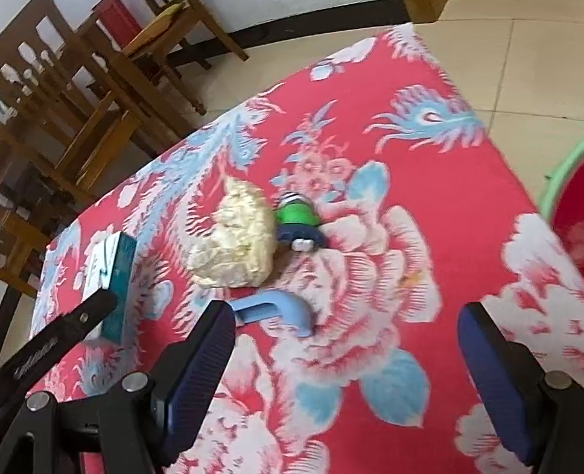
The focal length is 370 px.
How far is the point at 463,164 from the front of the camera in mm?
201

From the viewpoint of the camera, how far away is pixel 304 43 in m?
1.53

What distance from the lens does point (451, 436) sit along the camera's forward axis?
13.7 cm

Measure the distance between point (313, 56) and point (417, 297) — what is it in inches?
58.66

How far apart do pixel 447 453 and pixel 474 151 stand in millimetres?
170

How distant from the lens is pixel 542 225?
0.16 metres

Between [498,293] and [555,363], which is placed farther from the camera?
[498,293]

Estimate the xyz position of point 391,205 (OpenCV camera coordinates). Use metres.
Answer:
(0.059, -0.018, 0.214)

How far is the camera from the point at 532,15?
910 mm

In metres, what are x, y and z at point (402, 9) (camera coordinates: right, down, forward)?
(0.399, -0.875, 1.188)

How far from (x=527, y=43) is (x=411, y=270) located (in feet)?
3.77

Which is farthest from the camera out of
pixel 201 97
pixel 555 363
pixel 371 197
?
pixel 201 97

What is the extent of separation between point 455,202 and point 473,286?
52 mm

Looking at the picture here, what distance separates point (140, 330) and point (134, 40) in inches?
69.69

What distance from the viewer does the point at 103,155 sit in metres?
1.07

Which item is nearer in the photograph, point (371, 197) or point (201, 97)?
point (371, 197)

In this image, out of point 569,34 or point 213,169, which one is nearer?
point 213,169

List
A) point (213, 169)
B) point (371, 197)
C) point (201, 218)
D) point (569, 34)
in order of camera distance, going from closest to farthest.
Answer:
point (371, 197) → point (201, 218) → point (213, 169) → point (569, 34)

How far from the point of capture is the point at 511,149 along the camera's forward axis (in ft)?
2.52

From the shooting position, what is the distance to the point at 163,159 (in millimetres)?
406

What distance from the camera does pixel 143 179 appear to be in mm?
408

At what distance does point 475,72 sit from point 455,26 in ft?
0.97

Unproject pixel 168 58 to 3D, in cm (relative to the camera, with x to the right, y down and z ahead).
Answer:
(-82.0, -110.3, 207.4)
